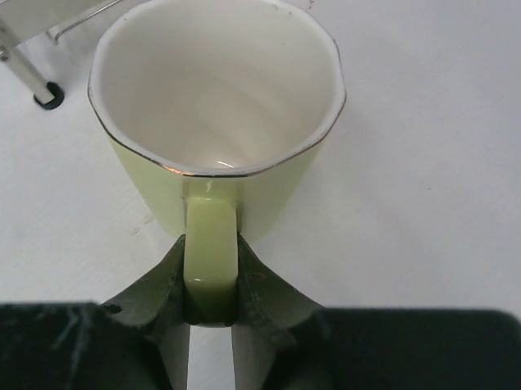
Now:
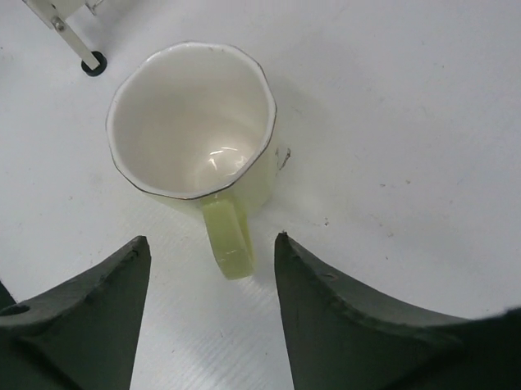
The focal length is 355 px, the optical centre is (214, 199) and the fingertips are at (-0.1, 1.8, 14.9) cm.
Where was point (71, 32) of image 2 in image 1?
[22, 61]
